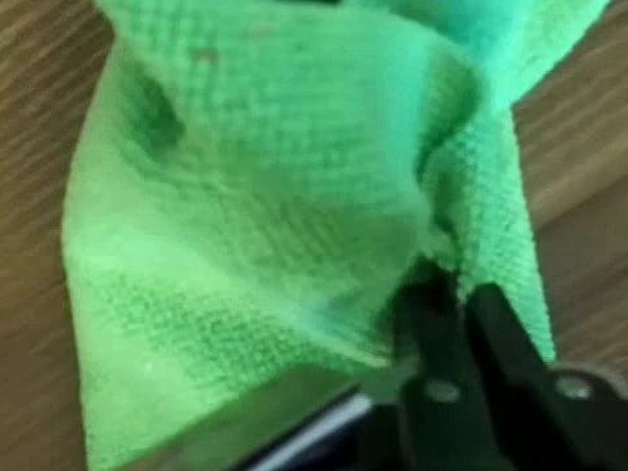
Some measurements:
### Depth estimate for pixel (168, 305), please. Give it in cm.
about 17.4 centimetres

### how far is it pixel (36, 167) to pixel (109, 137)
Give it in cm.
about 4.3 centimetres

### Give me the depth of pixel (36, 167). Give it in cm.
about 20.2 centimetres

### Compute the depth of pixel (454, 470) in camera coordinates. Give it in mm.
about 102 millimetres

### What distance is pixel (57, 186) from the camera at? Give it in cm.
about 20.4 centimetres

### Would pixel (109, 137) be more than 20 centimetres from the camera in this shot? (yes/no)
no

